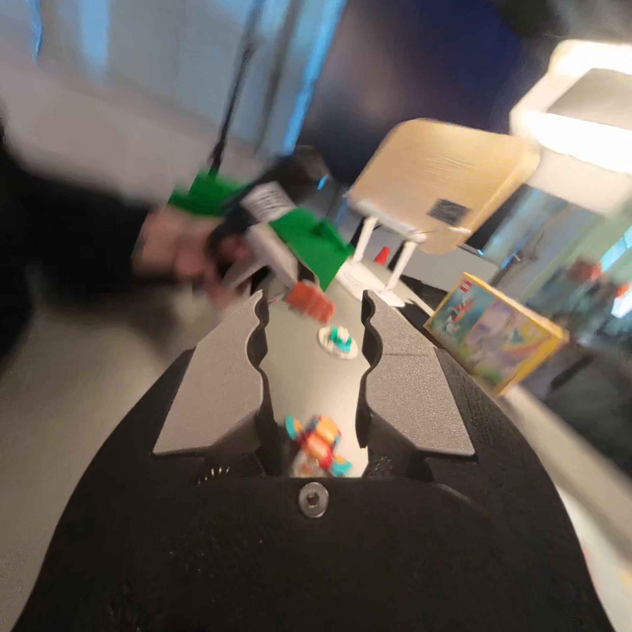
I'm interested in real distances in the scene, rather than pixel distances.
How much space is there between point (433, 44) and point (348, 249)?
1441mm

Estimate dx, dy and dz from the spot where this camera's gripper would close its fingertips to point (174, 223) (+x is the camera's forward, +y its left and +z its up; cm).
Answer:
(14.8, 16.0, 9.2)

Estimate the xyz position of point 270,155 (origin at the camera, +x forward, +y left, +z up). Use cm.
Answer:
(259.8, 45.0, 157.2)

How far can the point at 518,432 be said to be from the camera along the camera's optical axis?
6.6cm

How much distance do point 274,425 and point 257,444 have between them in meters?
0.174

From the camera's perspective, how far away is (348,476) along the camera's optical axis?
0.228 meters

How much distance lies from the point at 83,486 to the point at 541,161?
879 millimetres

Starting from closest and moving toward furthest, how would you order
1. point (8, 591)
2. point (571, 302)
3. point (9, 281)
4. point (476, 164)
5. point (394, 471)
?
1. point (394, 471)
2. point (8, 591)
3. point (9, 281)
4. point (476, 164)
5. point (571, 302)

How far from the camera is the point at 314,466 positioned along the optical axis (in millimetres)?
205

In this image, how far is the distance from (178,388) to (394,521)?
0.064 metres

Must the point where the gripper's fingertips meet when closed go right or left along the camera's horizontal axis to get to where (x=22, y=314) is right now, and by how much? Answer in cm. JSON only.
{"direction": "left", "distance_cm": 23.2}

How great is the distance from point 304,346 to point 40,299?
0.871 feet

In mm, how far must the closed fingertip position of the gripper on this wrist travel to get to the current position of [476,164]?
539

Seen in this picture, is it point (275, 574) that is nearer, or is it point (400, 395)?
point (275, 574)

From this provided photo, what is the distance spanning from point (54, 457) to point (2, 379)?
0.235 feet

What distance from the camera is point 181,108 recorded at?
2200mm

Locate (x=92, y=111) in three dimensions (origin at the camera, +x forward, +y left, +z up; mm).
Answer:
(2029, 1707, 1563)

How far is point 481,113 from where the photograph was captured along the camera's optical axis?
1442 mm

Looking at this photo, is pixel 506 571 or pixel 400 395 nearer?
pixel 506 571

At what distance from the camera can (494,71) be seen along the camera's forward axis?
1343 mm

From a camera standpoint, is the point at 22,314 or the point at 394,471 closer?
the point at 394,471

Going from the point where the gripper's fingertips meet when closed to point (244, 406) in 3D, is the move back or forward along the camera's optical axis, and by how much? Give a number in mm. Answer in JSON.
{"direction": "back", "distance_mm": 80}

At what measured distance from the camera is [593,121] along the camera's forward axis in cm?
37.0

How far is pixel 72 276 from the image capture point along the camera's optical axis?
270 mm

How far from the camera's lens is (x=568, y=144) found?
548 millimetres

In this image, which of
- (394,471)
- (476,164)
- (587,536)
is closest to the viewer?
(394,471)

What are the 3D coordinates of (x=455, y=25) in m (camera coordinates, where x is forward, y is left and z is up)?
(1.202, -0.632, 1.315)
